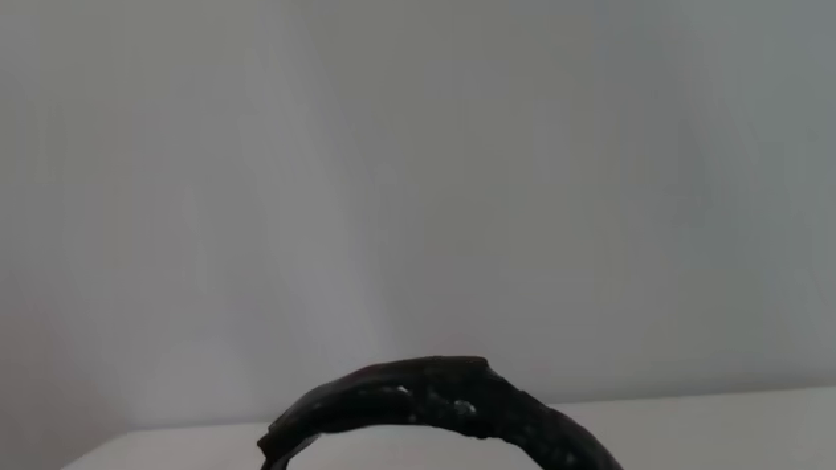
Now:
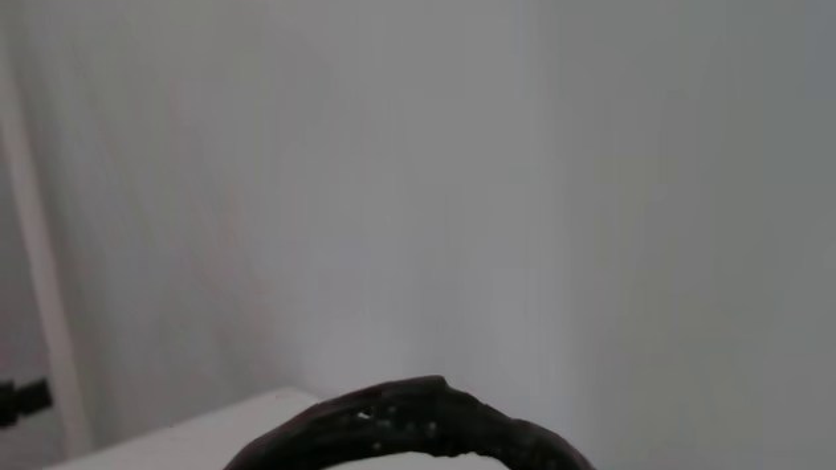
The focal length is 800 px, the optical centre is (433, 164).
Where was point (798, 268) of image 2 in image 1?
[516, 164]
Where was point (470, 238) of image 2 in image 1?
[266, 226]
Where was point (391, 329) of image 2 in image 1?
[212, 336]
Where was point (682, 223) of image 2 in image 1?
[429, 156]
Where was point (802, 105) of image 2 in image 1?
[487, 39]
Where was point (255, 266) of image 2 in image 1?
[62, 326]
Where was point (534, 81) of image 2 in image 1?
[288, 71]
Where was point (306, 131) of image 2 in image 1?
[88, 175]
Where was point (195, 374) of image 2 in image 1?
[21, 462]
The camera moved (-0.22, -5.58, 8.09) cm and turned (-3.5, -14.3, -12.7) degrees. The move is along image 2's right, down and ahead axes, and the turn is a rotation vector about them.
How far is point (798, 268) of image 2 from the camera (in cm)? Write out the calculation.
In image 1: (516, 164)
Lens distortion: small
With the camera's turn undone = (516, 164) rotated by (3.5, 14.3, 12.7) degrees = (730, 156)
Parallax in y = 156 - 268 = -112 px
Pixels from centre = 156 - 164 = -8 px
Depth = (focal length * move down - pixels from centre * move ahead) / parallax = (800 * (-5.58) - (-8) * 8.09) / (-112) = (-4464 - (-64.72)) / (-112) = -4399.28 / (-112) = 39.3 cm
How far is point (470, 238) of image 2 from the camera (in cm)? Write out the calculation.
In image 1: (266, 226)
Lens distortion: small
With the camera's turn undone = (266, 226) rotated by (3.5, 14.3, 12.7) degrees = (463, 161)
Parallax in y = 161 - 238 = -77 px
Pixels from centre = 161 - 164 = -3 px
Depth = (focal length * move down - pixels from centre * move ahead) / parallax = (800 * (-5.58) - (-3) * 8.09) / (-77) = (-4464 - (-24.27)) / (-77) = -4439.73 / (-77) = 57.7 cm
